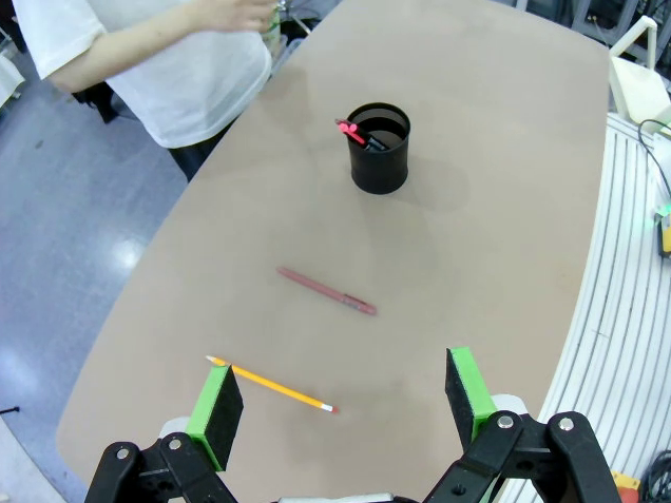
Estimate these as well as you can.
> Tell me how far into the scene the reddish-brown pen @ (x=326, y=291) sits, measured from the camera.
Approximately 48.9 centimeters.
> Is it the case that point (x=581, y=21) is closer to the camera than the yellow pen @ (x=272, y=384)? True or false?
False.
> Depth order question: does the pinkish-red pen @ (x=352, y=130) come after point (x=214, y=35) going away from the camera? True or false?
False.
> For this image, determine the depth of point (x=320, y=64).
Roughly 66.0 centimeters.
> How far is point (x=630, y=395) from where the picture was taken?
It's about 48.8 centimeters away.
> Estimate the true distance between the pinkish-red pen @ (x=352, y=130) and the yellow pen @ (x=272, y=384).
My estimate is 32.5 centimeters.
